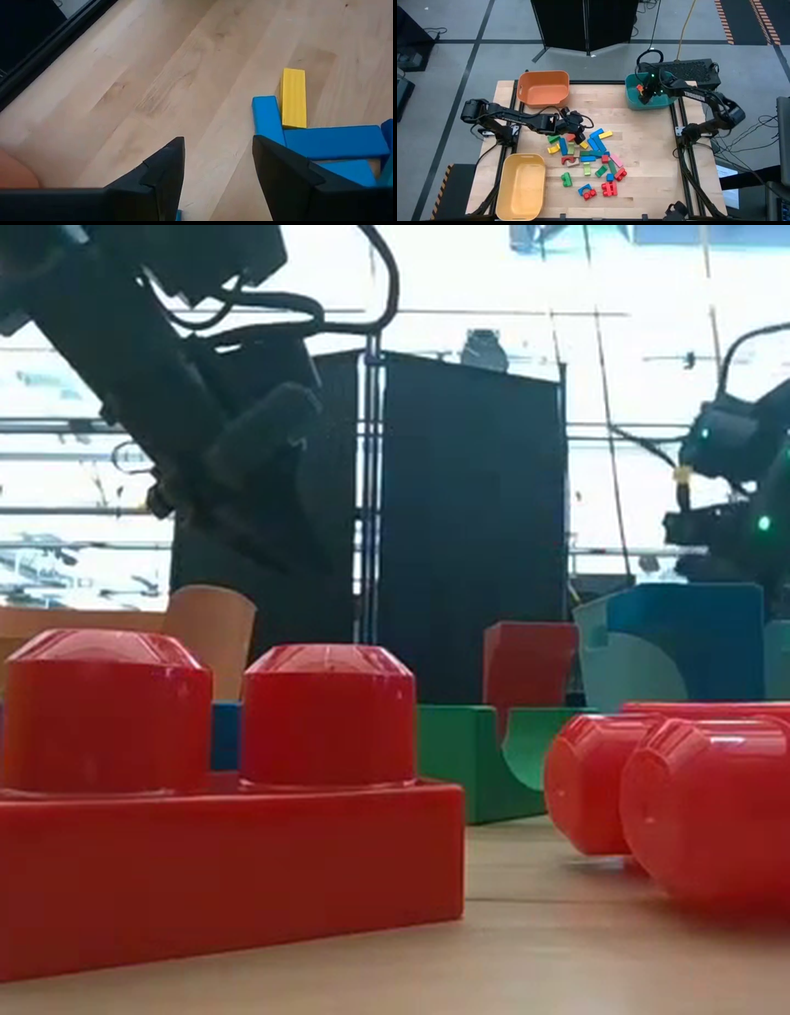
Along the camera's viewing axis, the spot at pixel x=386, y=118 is 21.0 cm out.
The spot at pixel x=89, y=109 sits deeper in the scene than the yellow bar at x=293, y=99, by 3.8 cm.
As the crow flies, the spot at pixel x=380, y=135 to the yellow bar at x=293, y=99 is 8.3 cm.
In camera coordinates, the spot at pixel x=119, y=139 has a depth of 23.2 cm.
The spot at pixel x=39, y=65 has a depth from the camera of 28.7 cm.
